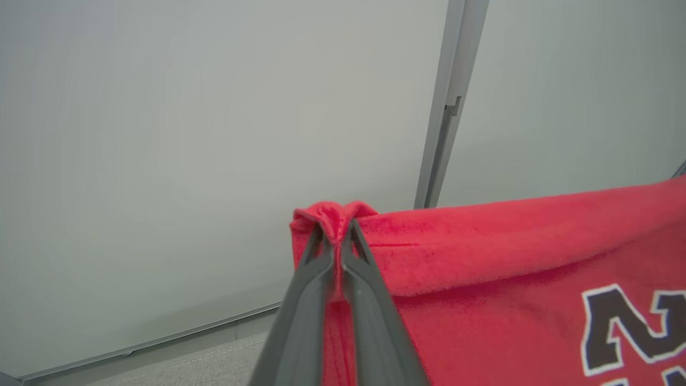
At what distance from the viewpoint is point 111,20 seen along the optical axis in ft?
0.705

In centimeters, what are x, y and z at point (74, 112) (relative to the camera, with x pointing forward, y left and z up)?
(24.4, 26.4, 9.2)

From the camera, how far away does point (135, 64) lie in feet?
0.784

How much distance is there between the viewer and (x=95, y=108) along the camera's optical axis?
24.7 centimetres

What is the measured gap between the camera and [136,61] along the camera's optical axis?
9.36 inches

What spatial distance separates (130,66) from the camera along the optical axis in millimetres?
238

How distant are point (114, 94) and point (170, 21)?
8.9 cm

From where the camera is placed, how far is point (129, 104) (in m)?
0.255

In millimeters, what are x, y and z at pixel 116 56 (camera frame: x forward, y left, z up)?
(230, 210, 137)

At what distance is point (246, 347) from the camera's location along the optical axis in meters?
0.321

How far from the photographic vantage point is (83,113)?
24.7cm

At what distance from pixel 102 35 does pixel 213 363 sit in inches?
14.02

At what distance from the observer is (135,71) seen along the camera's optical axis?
0.241 metres

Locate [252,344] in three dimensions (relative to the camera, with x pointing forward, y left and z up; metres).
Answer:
(0.323, 0.113, -0.173)
